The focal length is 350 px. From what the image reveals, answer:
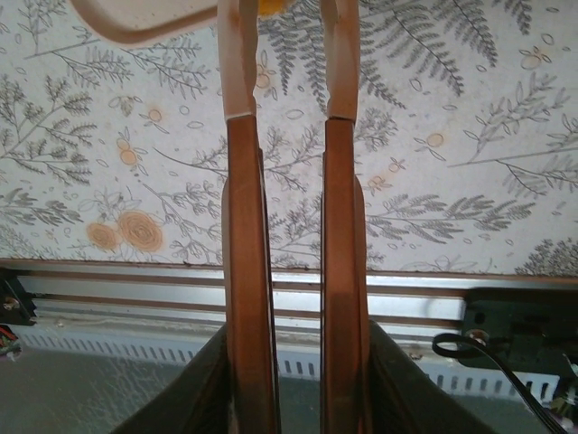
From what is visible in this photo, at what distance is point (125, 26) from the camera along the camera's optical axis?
201 mm

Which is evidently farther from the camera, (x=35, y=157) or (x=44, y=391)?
(x=44, y=391)

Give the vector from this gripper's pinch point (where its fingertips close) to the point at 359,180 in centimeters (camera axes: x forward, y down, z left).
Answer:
(12.7, -5.7, -4.2)

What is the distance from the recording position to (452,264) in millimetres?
240

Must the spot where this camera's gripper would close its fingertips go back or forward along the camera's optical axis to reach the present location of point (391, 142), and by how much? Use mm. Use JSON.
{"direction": "forward", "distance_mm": 110}

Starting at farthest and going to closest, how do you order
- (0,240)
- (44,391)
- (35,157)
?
(44,391), (0,240), (35,157)

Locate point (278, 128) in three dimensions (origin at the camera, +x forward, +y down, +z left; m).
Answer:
(0.217, -0.056, 0.007)

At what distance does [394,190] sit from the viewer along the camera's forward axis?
8.71 inches

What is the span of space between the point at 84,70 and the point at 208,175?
0.102 m

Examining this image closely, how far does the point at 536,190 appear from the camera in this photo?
20.2 cm

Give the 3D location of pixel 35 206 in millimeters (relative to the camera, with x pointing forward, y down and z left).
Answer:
(298, -12, 218)

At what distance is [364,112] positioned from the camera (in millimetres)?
201

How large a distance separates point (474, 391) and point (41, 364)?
0.487m

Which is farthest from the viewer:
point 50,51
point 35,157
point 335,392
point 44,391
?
point 44,391

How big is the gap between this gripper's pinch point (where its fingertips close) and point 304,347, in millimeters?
228

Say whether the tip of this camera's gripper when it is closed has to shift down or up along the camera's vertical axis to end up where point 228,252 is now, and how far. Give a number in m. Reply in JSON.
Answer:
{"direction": "up", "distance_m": 0.025}

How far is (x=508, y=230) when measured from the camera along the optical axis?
0.716ft

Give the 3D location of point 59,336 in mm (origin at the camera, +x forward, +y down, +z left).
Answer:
(386, 129, 257)

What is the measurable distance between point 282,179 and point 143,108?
0.102m

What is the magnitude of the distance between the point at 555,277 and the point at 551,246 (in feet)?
0.082

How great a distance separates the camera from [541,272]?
0.749 ft

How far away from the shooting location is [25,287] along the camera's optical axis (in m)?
0.357

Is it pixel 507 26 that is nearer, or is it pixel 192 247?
pixel 507 26

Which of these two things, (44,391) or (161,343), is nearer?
(161,343)

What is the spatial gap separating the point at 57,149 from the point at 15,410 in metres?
0.487

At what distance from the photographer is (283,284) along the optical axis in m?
0.280

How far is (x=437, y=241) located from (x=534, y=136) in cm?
8.2
